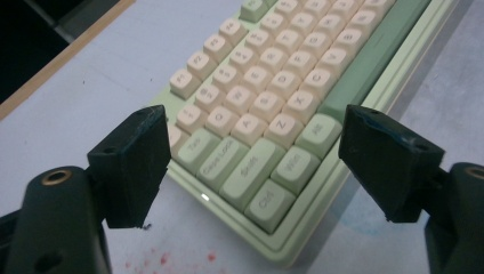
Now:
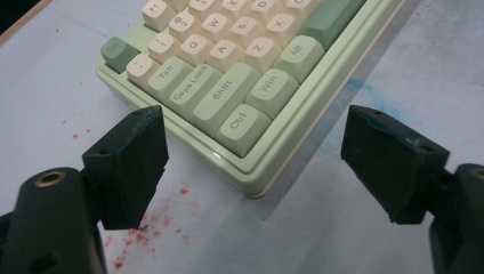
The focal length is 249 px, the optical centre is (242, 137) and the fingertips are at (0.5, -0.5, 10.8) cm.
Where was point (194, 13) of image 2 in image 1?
[219, 85]
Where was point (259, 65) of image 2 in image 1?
[283, 141]
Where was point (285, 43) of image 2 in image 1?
[306, 120]
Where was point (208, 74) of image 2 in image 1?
[235, 149]
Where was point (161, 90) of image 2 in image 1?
[191, 162]
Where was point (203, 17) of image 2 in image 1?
[227, 89]
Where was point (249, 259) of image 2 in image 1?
out of view
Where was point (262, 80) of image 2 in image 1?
[286, 158]
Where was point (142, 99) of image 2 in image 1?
[173, 169]
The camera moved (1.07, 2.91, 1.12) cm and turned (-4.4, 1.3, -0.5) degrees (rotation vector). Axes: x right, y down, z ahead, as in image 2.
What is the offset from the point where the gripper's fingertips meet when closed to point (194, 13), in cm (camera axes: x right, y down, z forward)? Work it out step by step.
In image 1: (219, 85)
Lens distortion: small
With the camera's turn undone = (219, 85) rotated by (4.4, -1.3, 0.5) degrees = (213, 64)
Disparity in y = 64 - 13 = 51 px
Pixels from centre = 64 - 137 = -73 px
Depth = (focal length * move down - pixels from centre * move ahead) / disparity = (249 * 2.91 - (-73) * 1.12) / 51 = (724.59 - (-81.76)) / 51 = 806.35 / 51 = 15.8 cm
Right of the camera = (x - centre x) * depth / focal length = (194 - 242) * 15.8 / 249 = -3.0 cm
Down from the camera = (y - centre y) * depth / focal length = (13 - 137) * 15.8 / 249 = -7.9 cm
From the fingertips = (right, down, depth) - fingertips = (-3.0, -7.9, 15.8) - (0.5, -0.5, 10.8) = (-3.5, -7.4, 5.0) cm
Would the fingertips close on that exact spot? no
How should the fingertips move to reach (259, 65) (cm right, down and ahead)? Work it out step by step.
In image 1: (283, 141)
Lens distortion: small
With the camera's turn undone = (283, 141) rotated by (4.4, -1.3, 0.5) degrees = (277, 122)
Disparity in y = 122 - 65 = 57 px
Pixels from centre = 122 - 137 = -15 px
Depth = (focal length * move down - pixels from centre * move ahead) / disparity = (249 * 2.91 - (-15) * 1.12) / 57 = (724.59 - (-16.8)) / 57 = 741.39 / 57 = 13.0 cm
Right of the camera = (x - centre x) * depth / focal length = (259 - 242) * 13.0 / 249 = 0.9 cm
Down from the camera = (y - centre y) * depth / focal length = (65 - 137) * 13.0 / 249 = -3.8 cm
From the fingertips = (right, down, depth) - fingertips = (0.9, -3.8, 13.0) - (0.5, -0.5, 10.8) = (0.4, -3.3, 2.2) cm
Would the fingertips close on that exact spot? no
